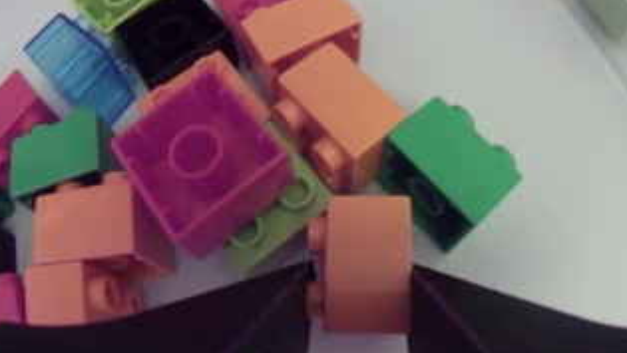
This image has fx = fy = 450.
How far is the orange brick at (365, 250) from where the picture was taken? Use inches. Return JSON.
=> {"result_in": 3.9}
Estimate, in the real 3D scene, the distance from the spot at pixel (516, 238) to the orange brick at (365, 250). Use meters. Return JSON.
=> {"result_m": 0.059}
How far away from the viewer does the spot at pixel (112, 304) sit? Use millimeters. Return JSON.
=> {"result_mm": 107}
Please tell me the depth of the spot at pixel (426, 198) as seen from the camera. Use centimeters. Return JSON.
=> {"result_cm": 12.3}
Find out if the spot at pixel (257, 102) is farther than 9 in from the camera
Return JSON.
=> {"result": false}
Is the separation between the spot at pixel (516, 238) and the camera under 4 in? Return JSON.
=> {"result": false}
